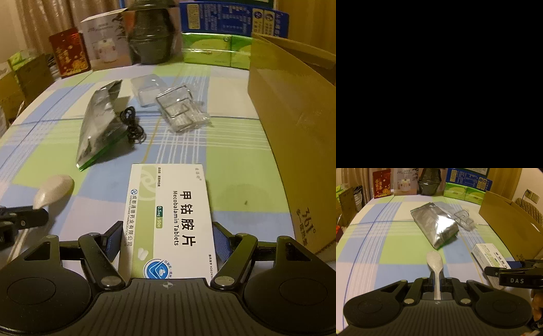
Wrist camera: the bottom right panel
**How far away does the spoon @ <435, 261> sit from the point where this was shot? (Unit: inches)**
7 in

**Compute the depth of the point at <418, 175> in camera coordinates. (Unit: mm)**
401 mm

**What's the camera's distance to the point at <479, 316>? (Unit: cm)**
4 cm

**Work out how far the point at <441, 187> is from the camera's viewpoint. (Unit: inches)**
20 in

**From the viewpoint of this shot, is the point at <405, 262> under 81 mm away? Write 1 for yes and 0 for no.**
0

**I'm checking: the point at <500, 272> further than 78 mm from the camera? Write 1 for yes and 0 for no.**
1

